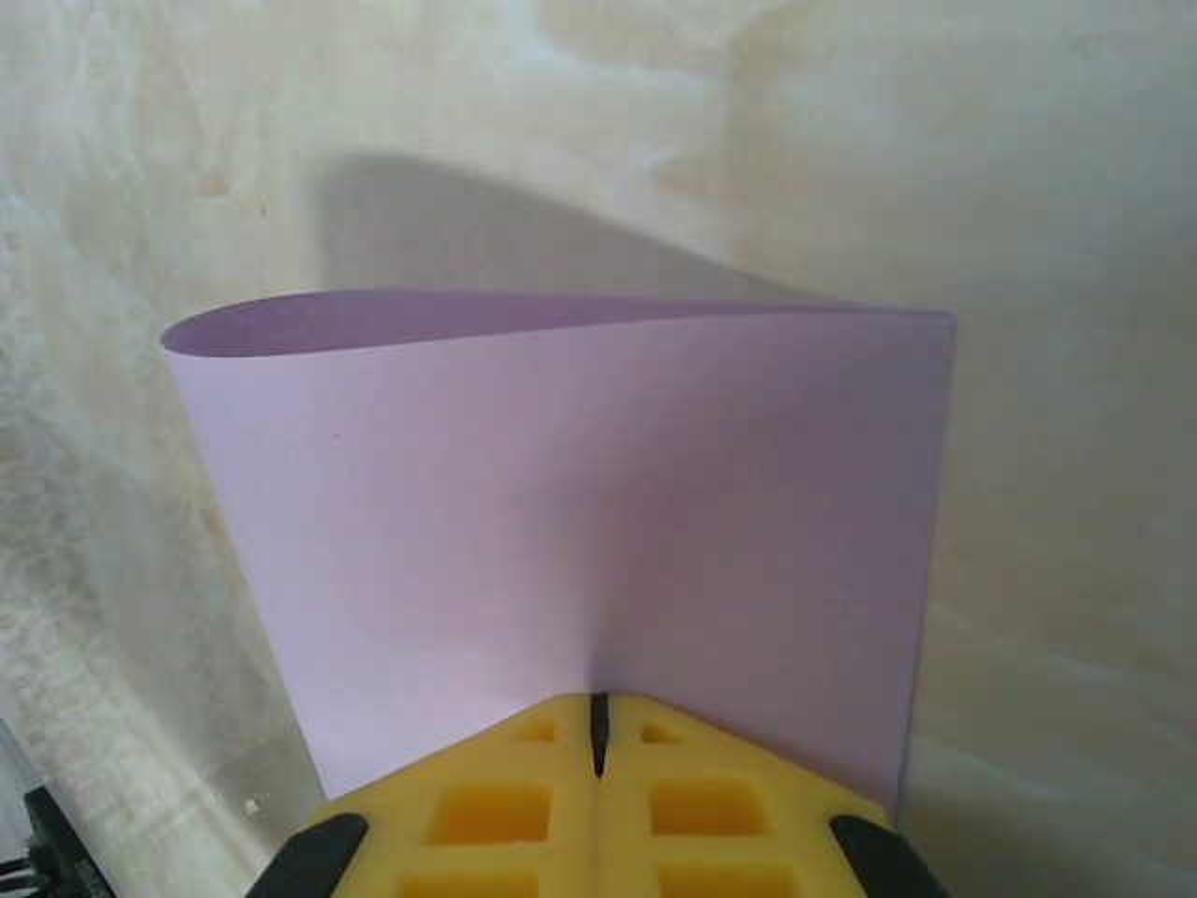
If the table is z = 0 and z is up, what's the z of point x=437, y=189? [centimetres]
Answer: 0.0 cm
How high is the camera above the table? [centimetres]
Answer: 6.2 cm
